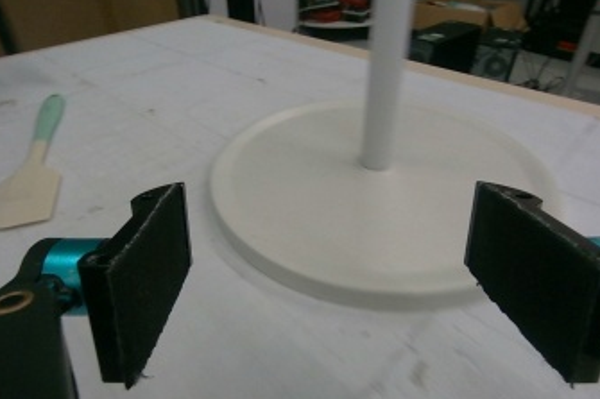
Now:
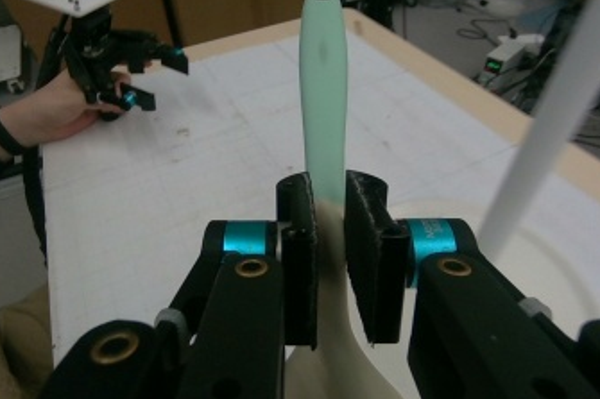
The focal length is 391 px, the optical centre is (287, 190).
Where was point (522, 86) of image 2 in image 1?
hidden
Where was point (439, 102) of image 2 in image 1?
[310, 49]
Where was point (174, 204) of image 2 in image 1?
out of view
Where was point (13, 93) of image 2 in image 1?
out of view
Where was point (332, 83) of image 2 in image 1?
moved
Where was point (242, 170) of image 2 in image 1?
[88, 120]
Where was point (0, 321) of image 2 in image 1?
out of view
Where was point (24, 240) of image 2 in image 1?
out of view
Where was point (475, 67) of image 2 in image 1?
hidden
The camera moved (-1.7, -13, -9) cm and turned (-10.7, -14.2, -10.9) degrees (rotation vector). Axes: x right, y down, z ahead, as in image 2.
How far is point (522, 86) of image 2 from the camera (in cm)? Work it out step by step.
Match in image 1: hidden, so can't triangulate
Depth by eye ≈ 162.4 cm
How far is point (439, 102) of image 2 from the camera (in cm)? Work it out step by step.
Match in image 1: (310, 49)
Lens distortion: small
Corrected for the turn = (310, 49) rotated by (10.7, 14.2, 10.9) degrees = (456, -34)
Shift in y = -34 − 102 = -136 px
Pixels from centre = -34 − 190 = -224 px
Depth = (focal length × move down − pixels from centre × move ahead) ÷ shift = (391 × (-13) − (-224) × (-9)) ÷ (-136) = (-5083 − 2016) ÷ (-136) = -7099 ÷ (-136) = 52.2 cm
